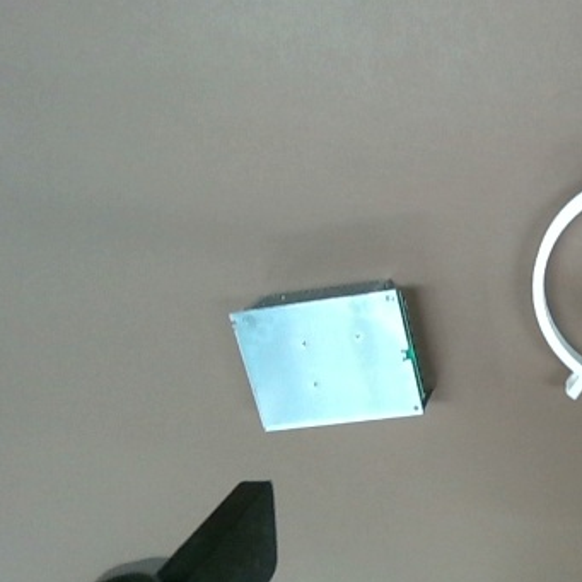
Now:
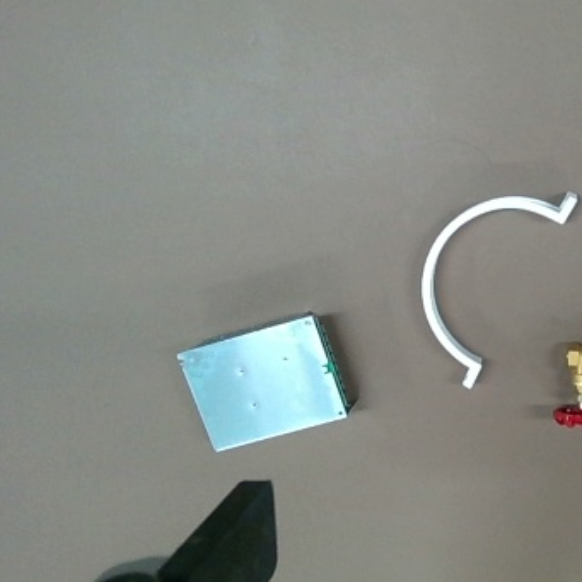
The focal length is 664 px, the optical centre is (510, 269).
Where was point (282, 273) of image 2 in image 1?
[362, 230]
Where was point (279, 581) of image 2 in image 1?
[320, 572]
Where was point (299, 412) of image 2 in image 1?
[367, 400]
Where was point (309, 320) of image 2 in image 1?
[392, 294]
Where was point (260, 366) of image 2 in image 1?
[327, 341]
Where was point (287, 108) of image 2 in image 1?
[392, 23]
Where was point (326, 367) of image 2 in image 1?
[405, 353]
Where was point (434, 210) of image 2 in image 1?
[560, 176]
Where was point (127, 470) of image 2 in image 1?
[161, 431]
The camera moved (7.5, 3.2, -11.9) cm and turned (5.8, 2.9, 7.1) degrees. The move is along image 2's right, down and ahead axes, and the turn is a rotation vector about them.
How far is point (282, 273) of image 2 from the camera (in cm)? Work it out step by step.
Match in image 1: (362, 230)
Lens distortion: small
Without the rotation = (362, 230) rotated by (-5.8, -2.9, -7.1) degrees = (327, 318)
Parallax in x = 327 - 282 = 45 px
Pixels from centre = 327 - 510 = -183 px
Depth = (focal length · move right - pixels from centre · move ahead) / parallax = (664 · 7.5 - (-183) · (-11.9)) / 45 = (4980 - 2177.7) / 45 = 2802.3 / 45 = 62.3 cm
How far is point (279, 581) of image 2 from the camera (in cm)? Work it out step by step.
Match in image 1: (320, 572)
Lens distortion: small
Without the rotation = (320, 572) rotated by (-5.8, -2.9, -7.1) degrees = (318, 688)
Parallax in y = 688 - 581 = 107 px
Pixels from centre = 688 - 269 = 419 px
Depth = (focal length · move down - pixels from centre · move ahead) / parallax = (664 · 3.2 - 419 · (-11.9)) / 107 = (2124.8 - (-4986.1)) / 107 = 7110.9 / 107 = 66.5 cm
